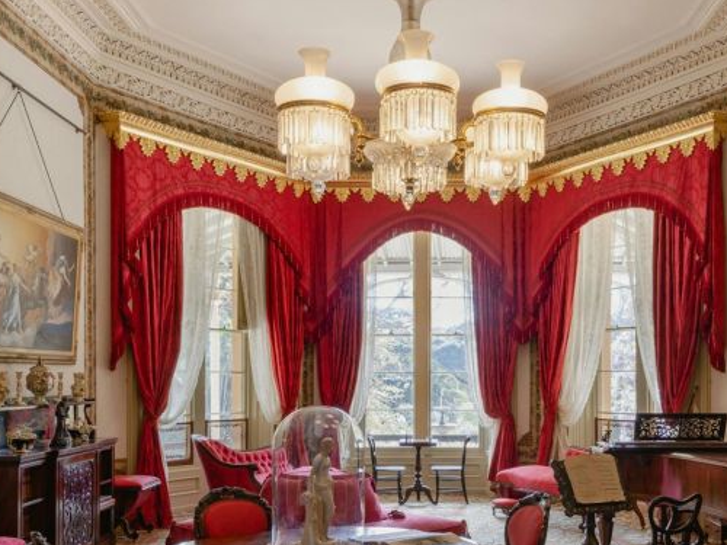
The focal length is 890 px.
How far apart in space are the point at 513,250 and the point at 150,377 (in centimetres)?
417

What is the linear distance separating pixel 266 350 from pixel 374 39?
11.3 feet

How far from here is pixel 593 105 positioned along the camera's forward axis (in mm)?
8999

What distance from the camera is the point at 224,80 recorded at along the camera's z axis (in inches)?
346

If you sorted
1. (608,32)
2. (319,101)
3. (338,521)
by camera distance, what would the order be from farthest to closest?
1. (608,32)
2. (319,101)
3. (338,521)

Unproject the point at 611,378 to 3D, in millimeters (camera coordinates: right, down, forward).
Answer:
(2623, 1123, 9273)

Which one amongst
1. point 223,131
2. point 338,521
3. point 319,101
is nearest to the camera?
point 338,521

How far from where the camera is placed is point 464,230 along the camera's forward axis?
32.7ft

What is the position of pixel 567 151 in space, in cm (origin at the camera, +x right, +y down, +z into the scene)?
(216, -128, 934)

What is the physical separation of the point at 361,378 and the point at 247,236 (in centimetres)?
204

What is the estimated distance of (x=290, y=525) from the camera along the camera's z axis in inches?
141

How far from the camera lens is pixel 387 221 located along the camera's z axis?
9.96 m

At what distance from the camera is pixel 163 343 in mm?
8264

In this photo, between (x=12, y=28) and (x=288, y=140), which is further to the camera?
(x=12, y=28)

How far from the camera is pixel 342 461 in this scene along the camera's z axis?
17.2 ft

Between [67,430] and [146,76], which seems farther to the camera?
[146,76]

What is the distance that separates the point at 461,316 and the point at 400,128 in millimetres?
5910

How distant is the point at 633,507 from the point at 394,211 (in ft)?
15.2

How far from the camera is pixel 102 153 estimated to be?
784cm

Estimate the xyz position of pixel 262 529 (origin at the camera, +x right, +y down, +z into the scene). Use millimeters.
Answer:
(-491, 1257, 4353)

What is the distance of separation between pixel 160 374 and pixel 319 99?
13.5ft

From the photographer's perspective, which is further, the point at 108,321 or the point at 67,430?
the point at 108,321

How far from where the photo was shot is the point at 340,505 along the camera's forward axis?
410 cm
